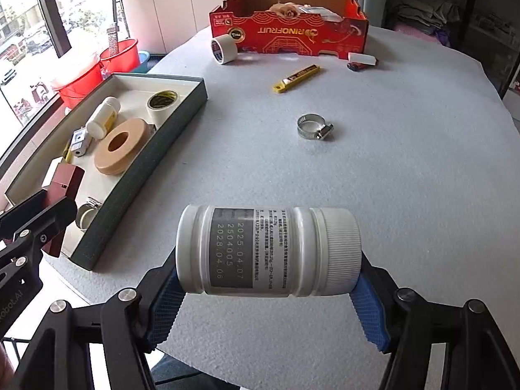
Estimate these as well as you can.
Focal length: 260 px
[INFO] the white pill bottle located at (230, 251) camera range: 87 millimetres
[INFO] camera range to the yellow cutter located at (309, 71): 392 millimetres
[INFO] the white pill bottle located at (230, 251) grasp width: 35 millimetres
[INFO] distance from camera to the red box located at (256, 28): 412 millimetres
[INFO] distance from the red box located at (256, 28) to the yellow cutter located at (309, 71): 134 millimetres
